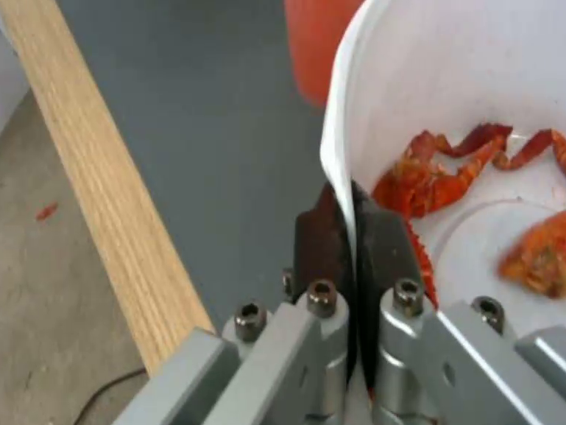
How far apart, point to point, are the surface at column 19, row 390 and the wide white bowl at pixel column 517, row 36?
approx. 122.3 centimeters
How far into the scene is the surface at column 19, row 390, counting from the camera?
approx. 99.1 centimeters
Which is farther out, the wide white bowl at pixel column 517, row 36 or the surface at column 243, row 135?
the surface at column 243, row 135
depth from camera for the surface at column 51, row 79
approx. 26.2 centimeters
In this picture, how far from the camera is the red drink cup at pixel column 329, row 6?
approx. 17.3 centimeters
